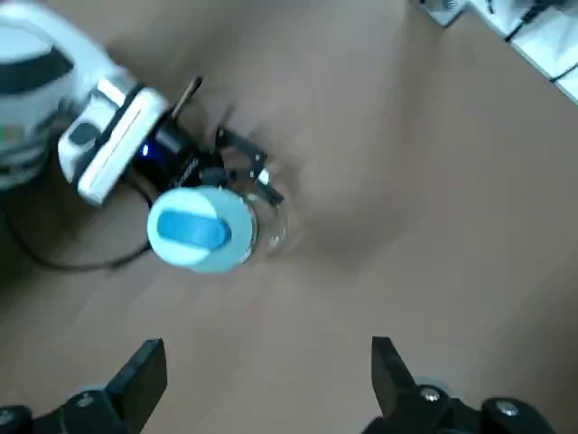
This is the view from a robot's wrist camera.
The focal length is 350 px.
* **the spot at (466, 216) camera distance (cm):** 42.1
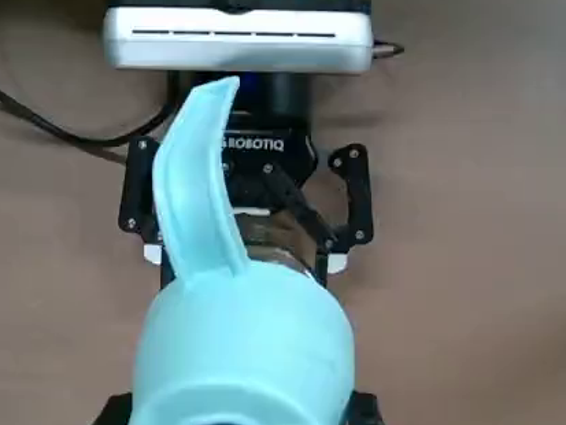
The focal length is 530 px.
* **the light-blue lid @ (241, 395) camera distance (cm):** 12.0
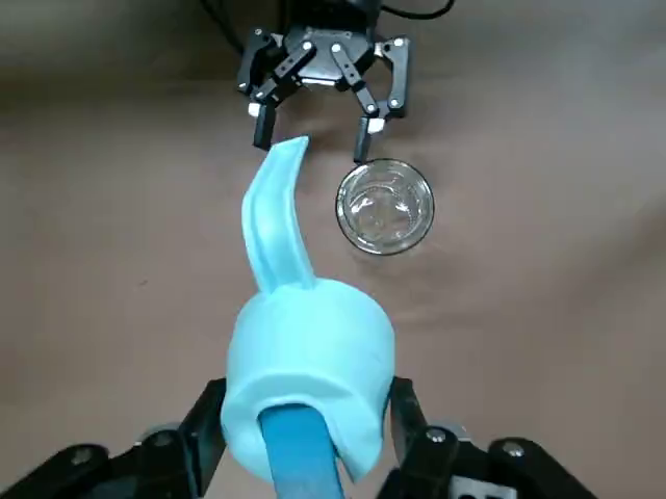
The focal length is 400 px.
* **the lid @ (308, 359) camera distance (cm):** 12.5
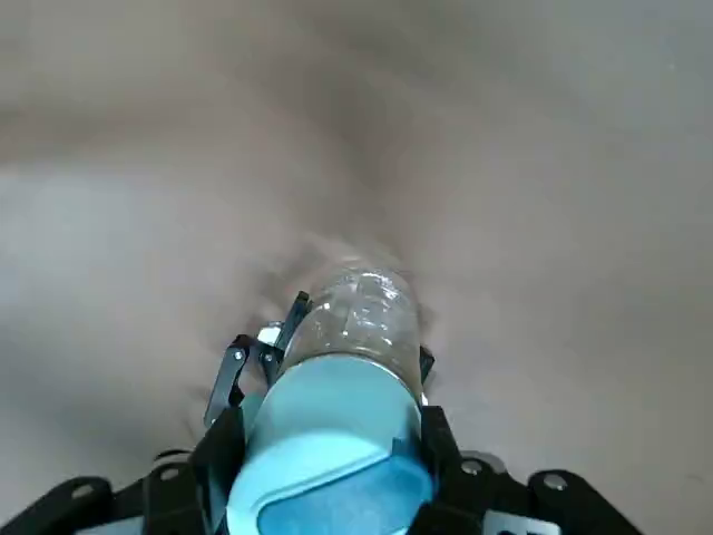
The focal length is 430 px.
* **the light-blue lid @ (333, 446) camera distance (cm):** 12.0
